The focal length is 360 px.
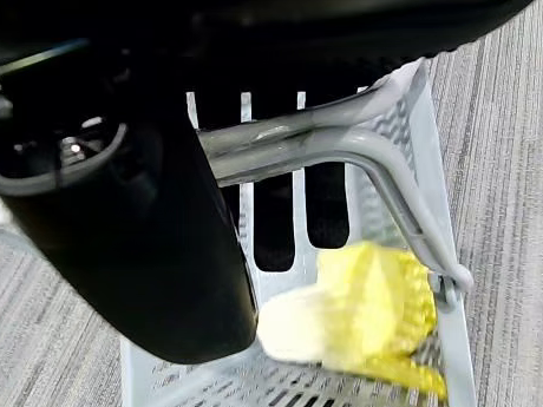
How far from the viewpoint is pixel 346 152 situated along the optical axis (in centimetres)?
9.4

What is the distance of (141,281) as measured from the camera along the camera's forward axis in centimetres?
6.6

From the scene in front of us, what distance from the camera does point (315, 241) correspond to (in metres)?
0.137

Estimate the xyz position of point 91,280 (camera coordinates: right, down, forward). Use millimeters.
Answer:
(-34, 14, 64)

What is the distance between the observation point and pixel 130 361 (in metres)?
0.283

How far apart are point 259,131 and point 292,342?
31.4 cm

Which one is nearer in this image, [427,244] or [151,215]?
[151,215]

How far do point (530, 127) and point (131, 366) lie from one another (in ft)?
2.601

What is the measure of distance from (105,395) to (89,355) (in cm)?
7.7

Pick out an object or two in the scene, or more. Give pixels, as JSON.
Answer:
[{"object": "yellow leafy vegetable", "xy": [374, 314]}]

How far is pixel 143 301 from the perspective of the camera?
69 mm

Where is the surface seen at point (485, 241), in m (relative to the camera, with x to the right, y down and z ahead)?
(0.359, 0.063, 0.623)

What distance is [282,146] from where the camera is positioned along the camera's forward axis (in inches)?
3.54

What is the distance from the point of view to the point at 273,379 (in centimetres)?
32.8

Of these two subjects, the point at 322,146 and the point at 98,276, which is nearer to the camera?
the point at 98,276

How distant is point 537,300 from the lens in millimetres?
577

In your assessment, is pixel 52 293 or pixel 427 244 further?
pixel 52 293

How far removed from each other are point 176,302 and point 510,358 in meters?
0.636
